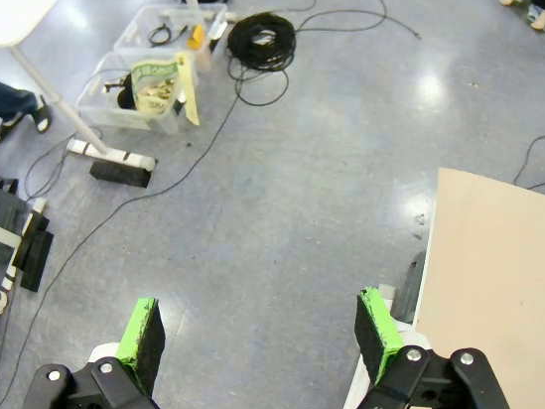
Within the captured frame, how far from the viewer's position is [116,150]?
1.551 metres

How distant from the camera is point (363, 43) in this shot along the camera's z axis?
164.5 centimetres

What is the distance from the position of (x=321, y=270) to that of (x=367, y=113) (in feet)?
2.312

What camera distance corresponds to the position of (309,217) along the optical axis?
1350mm

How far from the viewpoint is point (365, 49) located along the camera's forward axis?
1.628 meters

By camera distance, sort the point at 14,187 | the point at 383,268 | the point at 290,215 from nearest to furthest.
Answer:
the point at 383,268 < the point at 290,215 < the point at 14,187

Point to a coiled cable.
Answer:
[263, 39]

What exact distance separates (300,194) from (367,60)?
77.2cm

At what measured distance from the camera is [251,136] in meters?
1.517

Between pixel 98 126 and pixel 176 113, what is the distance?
1.535 ft

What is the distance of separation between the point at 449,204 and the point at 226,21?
180.0 centimetres

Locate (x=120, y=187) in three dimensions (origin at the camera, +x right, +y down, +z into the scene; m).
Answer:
(-0.682, -0.082, 1.524)

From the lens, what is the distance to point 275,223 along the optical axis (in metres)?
1.358

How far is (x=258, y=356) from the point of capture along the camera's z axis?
1.185 m

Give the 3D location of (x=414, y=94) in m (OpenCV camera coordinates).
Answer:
(0.642, -0.499, 1.498)

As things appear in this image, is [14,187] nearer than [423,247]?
No

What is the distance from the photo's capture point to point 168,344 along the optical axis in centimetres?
123.7

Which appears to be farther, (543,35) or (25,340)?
(543,35)
